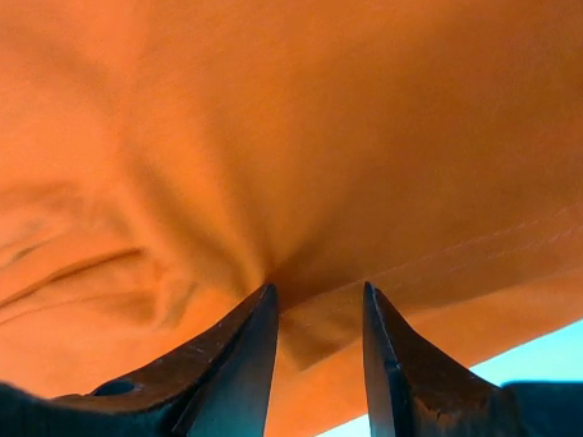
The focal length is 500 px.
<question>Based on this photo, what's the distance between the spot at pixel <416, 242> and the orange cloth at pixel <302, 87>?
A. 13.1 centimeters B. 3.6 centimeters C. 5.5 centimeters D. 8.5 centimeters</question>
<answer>C</answer>
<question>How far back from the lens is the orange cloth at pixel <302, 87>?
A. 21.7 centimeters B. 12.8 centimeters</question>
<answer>B</answer>
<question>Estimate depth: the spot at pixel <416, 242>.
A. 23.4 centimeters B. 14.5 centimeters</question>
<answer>B</answer>
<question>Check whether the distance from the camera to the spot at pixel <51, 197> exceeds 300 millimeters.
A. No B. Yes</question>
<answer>A</answer>
